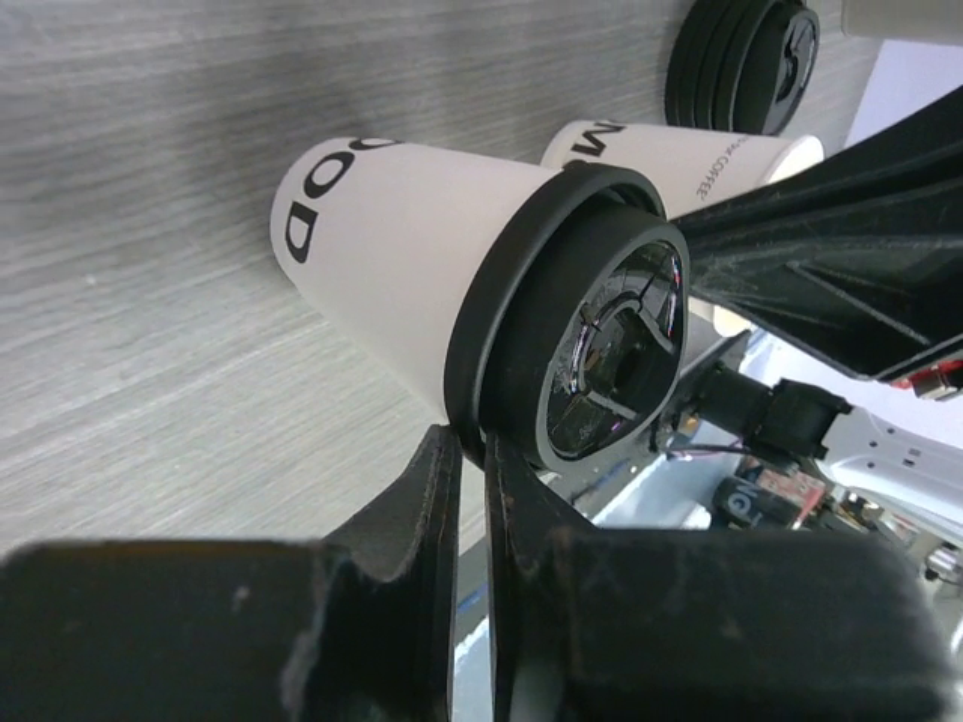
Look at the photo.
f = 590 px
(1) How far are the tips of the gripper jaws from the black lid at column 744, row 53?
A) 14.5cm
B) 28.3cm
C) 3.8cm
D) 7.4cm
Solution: B) 28.3cm
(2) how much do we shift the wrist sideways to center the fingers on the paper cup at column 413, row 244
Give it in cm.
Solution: Left: 1.4cm.
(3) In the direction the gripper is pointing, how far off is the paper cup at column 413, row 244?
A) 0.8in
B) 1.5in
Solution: B) 1.5in
